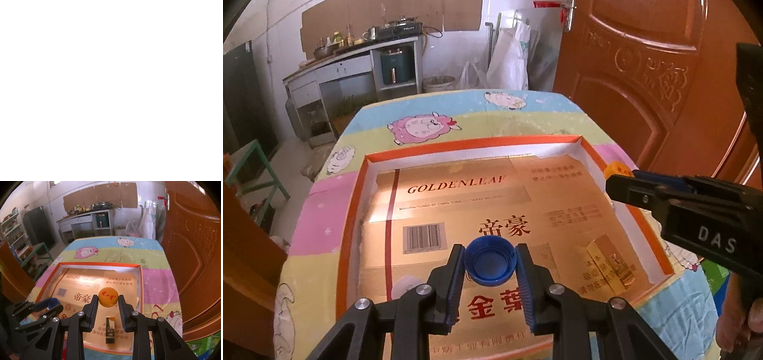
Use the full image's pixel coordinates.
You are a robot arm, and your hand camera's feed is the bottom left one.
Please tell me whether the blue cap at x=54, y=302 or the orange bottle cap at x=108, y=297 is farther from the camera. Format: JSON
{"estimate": "blue cap"}

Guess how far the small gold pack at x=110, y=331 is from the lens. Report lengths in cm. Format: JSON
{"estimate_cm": 14.1}

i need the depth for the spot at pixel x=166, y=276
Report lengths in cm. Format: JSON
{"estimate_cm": 23.7}

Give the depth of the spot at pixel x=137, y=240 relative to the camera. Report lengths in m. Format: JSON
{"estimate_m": 0.409}

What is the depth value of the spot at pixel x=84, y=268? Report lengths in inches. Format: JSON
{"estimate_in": 11.4}

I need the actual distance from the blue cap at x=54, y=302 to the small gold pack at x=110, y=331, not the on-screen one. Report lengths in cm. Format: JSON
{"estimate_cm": 12.7}

